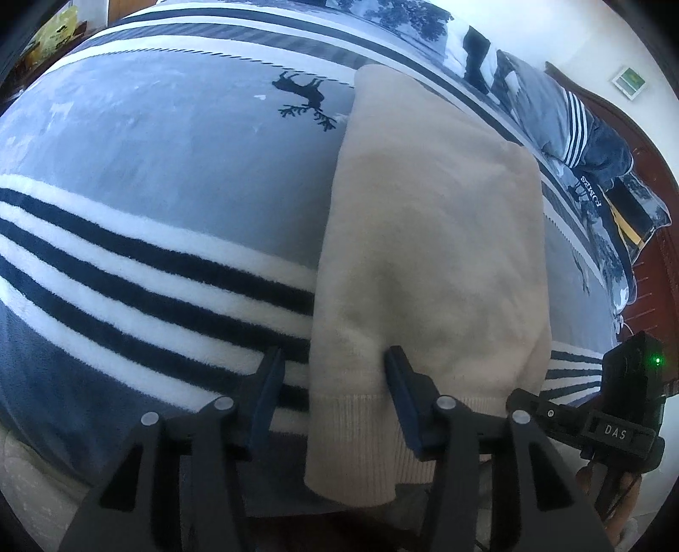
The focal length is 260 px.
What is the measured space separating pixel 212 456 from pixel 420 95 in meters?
0.29

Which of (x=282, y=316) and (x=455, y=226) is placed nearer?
(x=282, y=316)

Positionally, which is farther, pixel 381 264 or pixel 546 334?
pixel 546 334

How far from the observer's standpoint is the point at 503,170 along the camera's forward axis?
20.4 centimetres

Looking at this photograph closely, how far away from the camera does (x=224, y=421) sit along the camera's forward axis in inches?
2.48

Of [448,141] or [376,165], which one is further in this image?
[448,141]

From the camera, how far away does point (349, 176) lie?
13.6 centimetres

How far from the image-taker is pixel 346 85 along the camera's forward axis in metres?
0.24

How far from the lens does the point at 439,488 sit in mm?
44

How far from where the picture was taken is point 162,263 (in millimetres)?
118

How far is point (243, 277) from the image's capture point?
13.0cm

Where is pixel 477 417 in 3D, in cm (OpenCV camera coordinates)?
(4.8, 4.6, 7.0)

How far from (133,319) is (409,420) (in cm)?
13.4

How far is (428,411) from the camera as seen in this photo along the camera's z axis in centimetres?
7.5

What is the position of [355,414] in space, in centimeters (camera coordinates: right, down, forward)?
(0.9, 5.7, 10.2)

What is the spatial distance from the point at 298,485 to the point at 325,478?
0.082 feet

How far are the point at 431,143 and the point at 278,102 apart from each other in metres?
0.14

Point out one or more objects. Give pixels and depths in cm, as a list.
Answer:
- striped blanket (140, 272): 11.2 cm
- beige sweater (433, 238): 14.5 cm
